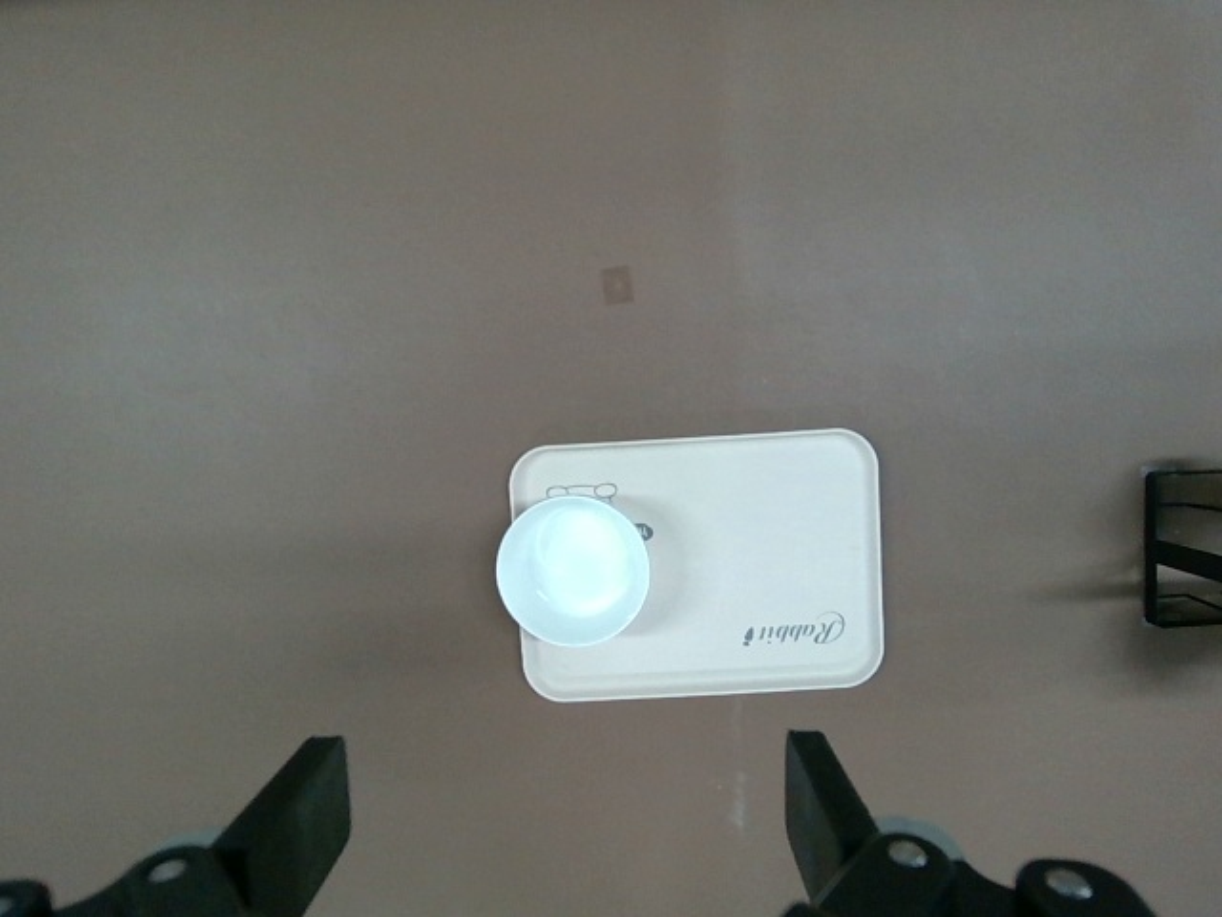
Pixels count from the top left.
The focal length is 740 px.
Planning a pinch grasp on the white bowl: how wide is it?
A: 11.8 cm B: 17.1 cm C: 24.7 cm D: 8.2 cm
-> A
please estimate depth for the white bowl
A: 61.6 cm B: 33.7 cm
-> A
